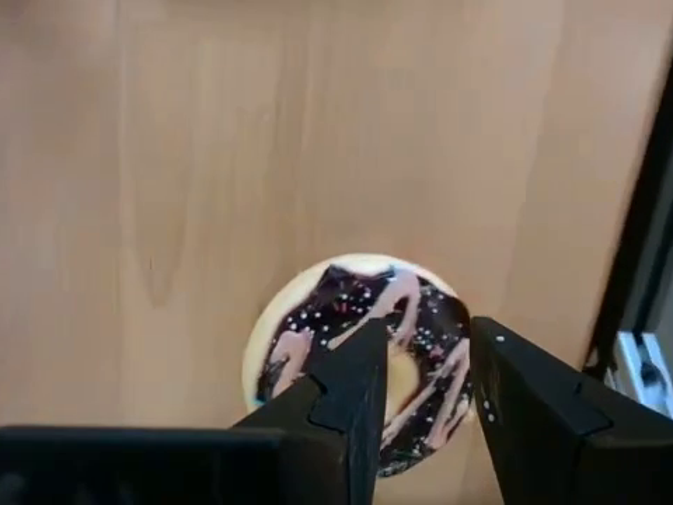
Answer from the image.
Need to know the nearer one: the surface at [571, 170] or the chocolate-sprinkled donut at pixel [358, 298].
The chocolate-sprinkled donut at pixel [358, 298]

Find the real distance, not the image one, between the surface at [571, 170] and the chocolate-sprinkled donut at pixel [358, 298]. Answer in inches.
Roughly 4.2 inches

How far away from the viewer does the surface at [630, 44] sit in inches?
Roughly 6.7 inches

I want to know how far the surface at [230, 342] is from the surface at [467, 232]. Answer in inches.
Roughly 4.0 inches

Estimate, in the real 3D scene, the distance from the surface at [177, 380] to the surface at [313, 101]. Answer in inches.
Roughly 4.4 inches

